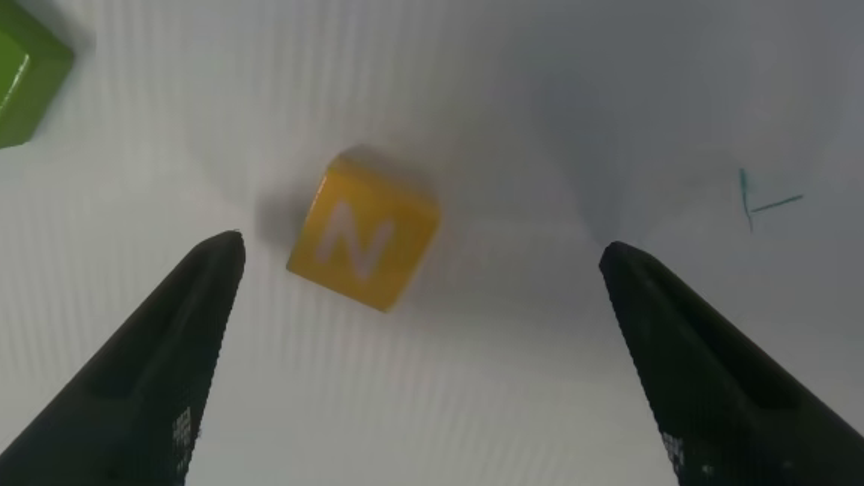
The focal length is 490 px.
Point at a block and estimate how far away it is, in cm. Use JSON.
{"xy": [373, 222], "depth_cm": 11.4}
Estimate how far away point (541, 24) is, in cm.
10.9
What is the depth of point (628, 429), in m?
0.155
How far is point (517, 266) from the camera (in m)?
0.134
